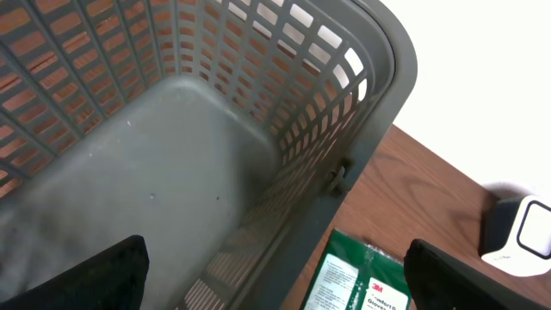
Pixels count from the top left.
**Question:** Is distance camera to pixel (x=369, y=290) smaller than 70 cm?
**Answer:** yes

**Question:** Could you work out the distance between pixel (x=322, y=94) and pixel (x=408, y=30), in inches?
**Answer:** That's roughly 9 in.

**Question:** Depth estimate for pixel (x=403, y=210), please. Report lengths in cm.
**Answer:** 50 cm or so.

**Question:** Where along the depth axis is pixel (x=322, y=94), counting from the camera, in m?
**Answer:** The depth is 0.32 m.

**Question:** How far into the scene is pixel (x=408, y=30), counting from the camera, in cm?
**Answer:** It's about 43 cm away.

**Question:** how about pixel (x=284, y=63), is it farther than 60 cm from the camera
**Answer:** no

